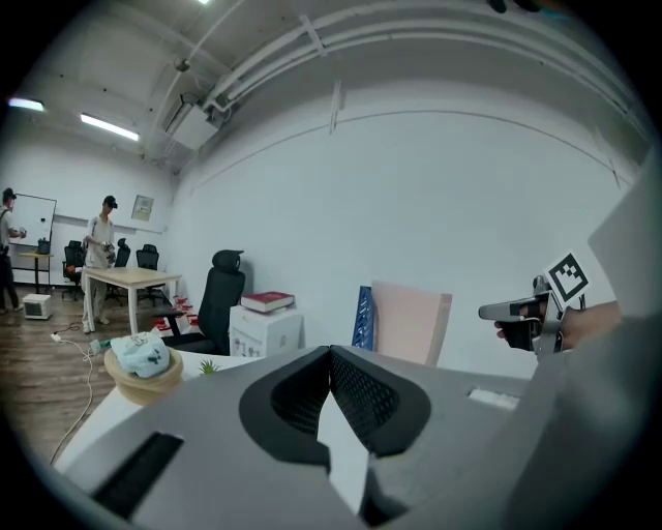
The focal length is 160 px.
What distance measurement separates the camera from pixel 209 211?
1.552m

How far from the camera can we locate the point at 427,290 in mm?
647

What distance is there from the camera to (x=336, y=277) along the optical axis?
83.5 centimetres

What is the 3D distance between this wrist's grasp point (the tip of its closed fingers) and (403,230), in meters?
0.729

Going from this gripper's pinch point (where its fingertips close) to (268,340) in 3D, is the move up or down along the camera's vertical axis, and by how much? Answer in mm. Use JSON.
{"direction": "down", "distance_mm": 280}

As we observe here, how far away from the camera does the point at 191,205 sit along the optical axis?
1898mm

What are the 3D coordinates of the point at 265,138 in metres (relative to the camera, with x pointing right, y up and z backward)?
(-0.638, 1.255, -1.211)

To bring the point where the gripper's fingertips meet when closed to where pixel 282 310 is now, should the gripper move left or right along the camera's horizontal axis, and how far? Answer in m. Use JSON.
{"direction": "left", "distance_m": 0.275}

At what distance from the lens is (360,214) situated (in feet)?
2.630

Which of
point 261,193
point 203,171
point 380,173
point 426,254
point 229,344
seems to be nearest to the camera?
point 426,254

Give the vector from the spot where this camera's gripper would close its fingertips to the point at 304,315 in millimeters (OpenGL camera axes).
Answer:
(-163, -237, -791)

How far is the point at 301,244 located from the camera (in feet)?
3.096

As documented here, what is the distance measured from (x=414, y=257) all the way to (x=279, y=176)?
1088 millimetres

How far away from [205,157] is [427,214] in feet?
11.194

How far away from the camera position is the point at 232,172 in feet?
4.634

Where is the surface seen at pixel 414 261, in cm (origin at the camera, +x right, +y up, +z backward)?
(39.1, 2.4, -68.2)

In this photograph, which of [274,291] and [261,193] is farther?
[261,193]

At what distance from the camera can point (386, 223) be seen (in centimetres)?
74.5

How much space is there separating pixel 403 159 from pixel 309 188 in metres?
0.589

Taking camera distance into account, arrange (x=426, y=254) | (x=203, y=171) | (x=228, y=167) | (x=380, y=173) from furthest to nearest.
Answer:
(x=203, y=171) → (x=228, y=167) → (x=380, y=173) → (x=426, y=254)

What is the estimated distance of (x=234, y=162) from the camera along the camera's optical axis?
1.416m

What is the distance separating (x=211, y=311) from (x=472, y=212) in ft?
5.537

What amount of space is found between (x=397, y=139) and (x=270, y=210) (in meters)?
0.967

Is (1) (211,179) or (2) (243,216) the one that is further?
(1) (211,179)

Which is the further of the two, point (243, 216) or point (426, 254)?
point (243, 216)

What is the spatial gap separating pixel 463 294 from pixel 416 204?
481 millimetres

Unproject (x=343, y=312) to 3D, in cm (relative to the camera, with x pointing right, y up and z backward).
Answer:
(7.0, -24.1, -80.5)
